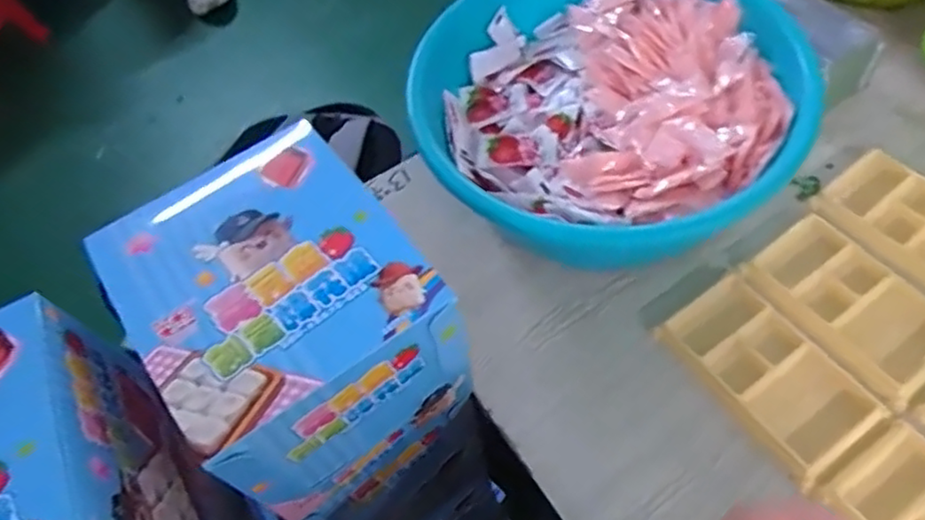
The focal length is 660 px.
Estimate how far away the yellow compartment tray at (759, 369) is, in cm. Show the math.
Endpoints: (696, 297), (848, 460)
Physical size ≈ 15.1 cm
Size in pixels = sqrt((848 - 696)^2 + (460 - 297)^2) = 223 px
Depth = focal length * physical size / size in pixels = 660 * 15.1 / 223 = 44.7 cm
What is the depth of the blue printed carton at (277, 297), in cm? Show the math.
Endpoints: (199, 175), (379, 472)
Physical size ≈ 22.4 cm
Size in pixels = sqrt((379 - 199)^2 + (472 - 175)^2) = 347 px
Depth = focal length * physical size / size in pixels = 660 * 22.4 / 347 = 42.6 cm
